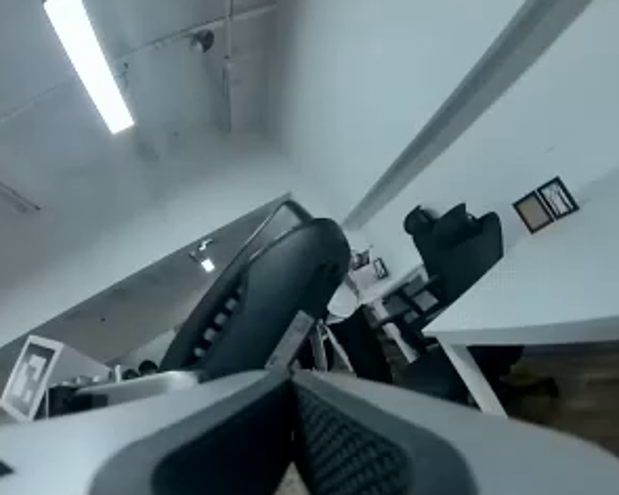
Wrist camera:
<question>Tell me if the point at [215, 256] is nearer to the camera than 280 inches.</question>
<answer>yes</answer>
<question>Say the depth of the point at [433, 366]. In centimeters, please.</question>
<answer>131.2</answer>
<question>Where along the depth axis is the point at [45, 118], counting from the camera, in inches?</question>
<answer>80.1</answer>
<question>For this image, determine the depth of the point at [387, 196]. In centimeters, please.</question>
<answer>255.6</answer>
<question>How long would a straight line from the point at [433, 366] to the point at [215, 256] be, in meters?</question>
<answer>3.899</answer>
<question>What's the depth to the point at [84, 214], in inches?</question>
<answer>117.8</answer>
